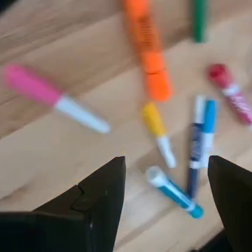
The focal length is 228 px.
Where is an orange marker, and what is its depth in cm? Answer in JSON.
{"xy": [147, 48], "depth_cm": 18.1}
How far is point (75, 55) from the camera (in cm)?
16.7
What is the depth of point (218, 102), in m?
0.26
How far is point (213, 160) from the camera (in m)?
0.10
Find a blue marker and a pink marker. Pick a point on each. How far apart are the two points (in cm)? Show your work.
Blue marker: at (175, 192), depth ≈ 25.9 cm
Pink marker: at (52, 98), depth ≈ 16.3 cm
Difference in the image plane ≈ 13.9 cm
Depth difference = 25.9 - 16.3 = 9.6 cm
Total distance = √(difference in the image plane² + depth difference²) = √(13.9² + 9.6²) = 16.9 cm
